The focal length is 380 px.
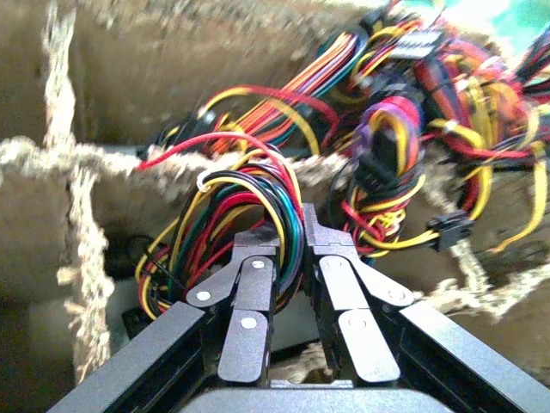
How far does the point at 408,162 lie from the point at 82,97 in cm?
17.1

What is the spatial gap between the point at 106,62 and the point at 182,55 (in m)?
0.039

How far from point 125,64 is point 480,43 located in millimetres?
236

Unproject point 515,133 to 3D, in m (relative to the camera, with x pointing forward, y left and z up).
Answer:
(0.203, -0.129, 0.039)

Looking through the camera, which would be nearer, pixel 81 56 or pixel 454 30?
pixel 81 56

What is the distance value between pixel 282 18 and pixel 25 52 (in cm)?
12.8

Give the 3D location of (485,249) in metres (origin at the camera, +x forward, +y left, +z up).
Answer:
(0.262, -0.146, -0.030)

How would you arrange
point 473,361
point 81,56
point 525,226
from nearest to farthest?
1. point 473,361
2. point 81,56
3. point 525,226

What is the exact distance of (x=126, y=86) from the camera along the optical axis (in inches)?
8.16

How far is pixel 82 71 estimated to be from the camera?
190 mm

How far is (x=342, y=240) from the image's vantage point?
0.418ft

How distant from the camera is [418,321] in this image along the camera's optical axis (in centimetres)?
8.8

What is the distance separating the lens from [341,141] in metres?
0.224

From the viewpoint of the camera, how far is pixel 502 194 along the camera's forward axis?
0.255 meters

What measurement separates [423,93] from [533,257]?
13.5 cm

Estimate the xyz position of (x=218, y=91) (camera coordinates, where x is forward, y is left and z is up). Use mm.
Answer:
(233, 35, 71)

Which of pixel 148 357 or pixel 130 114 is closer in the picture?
pixel 148 357

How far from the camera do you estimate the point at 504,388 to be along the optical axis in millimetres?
69

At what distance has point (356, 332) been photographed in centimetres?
8.2

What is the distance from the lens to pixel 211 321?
3.65 inches

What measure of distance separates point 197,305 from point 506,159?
183mm

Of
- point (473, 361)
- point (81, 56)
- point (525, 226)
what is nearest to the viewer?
point (473, 361)

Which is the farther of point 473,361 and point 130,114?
point 130,114
